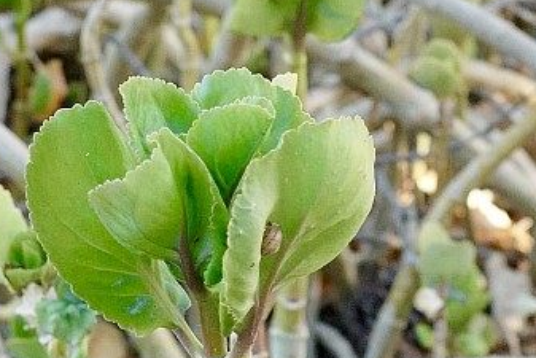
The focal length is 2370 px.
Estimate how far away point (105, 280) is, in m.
0.778
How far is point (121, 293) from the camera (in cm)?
78.3
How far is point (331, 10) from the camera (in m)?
1.018
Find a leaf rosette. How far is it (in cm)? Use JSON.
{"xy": [196, 198], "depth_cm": 72.9}
